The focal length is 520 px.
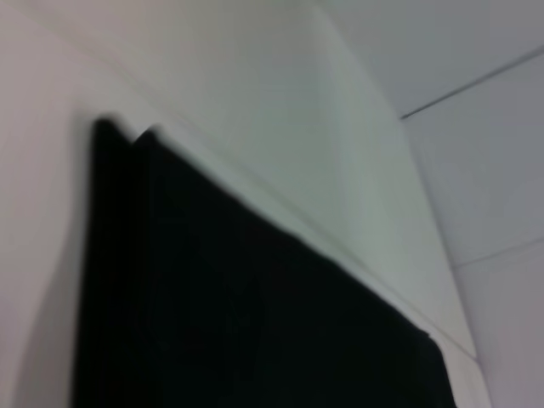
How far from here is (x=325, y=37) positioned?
807mm

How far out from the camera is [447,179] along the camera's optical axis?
1.046 m

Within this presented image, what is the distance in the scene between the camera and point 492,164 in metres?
1.004

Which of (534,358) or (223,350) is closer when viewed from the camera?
(223,350)

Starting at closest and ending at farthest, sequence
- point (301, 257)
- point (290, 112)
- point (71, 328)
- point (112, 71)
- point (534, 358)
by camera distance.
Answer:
point (71, 328)
point (112, 71)
point (301, 257)
point (290, 112)
point (534, 358)

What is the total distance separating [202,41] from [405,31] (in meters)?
0.651

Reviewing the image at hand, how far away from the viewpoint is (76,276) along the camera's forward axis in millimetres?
226

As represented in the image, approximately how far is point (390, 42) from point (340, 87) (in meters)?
0.291

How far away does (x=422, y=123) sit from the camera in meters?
1.129

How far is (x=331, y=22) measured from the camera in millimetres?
886

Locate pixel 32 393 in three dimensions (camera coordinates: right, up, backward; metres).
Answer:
(-0.085, -0.068, -0.190)

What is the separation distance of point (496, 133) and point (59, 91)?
0.944m

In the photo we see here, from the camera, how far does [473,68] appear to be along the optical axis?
1050 millimetres

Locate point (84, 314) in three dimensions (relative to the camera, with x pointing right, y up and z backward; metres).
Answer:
(-0.076, -0.045, -0.219)

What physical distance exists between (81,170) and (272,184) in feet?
0.680

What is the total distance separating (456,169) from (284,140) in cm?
65.5

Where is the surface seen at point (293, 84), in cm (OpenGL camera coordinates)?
(3.1, 13.8, -58.4)

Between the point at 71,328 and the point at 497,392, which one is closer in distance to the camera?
the point at 71,328

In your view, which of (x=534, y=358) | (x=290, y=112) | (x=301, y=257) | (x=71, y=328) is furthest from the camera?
(x=534, y=358)

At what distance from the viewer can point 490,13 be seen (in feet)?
3.079

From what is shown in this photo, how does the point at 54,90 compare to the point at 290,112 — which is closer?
the point at 54,90

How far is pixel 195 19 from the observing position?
434mm

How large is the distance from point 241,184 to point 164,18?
0.136 metres
